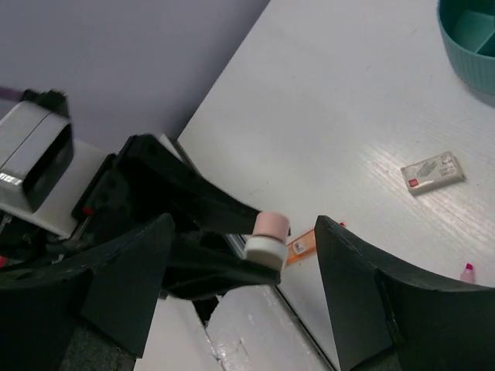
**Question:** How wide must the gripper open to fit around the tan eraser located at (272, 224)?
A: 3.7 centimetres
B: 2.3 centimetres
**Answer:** B

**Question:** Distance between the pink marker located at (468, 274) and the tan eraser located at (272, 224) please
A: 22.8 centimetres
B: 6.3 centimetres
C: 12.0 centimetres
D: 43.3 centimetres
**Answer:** A

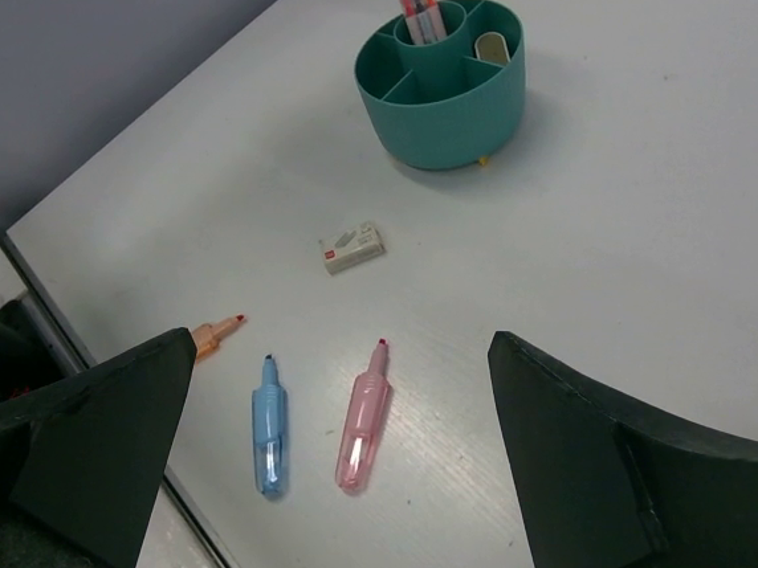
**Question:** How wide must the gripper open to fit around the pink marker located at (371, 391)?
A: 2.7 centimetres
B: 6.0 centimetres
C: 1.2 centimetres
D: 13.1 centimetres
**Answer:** A

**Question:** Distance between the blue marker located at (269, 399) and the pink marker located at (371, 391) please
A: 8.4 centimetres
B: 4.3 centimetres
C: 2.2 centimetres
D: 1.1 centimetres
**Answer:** A

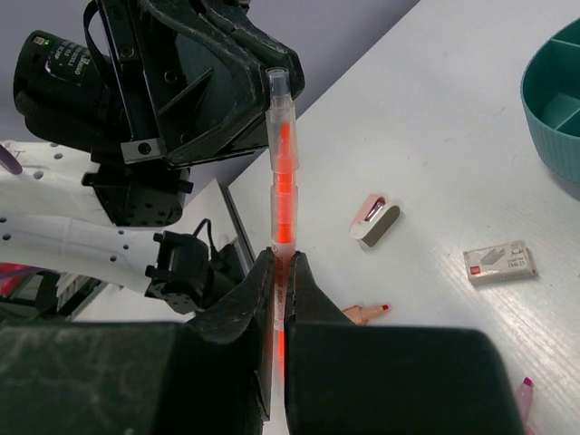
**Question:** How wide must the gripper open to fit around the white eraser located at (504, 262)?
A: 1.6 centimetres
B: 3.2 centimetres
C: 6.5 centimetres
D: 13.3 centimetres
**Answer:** B

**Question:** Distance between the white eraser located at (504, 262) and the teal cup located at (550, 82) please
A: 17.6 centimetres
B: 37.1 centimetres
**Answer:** A

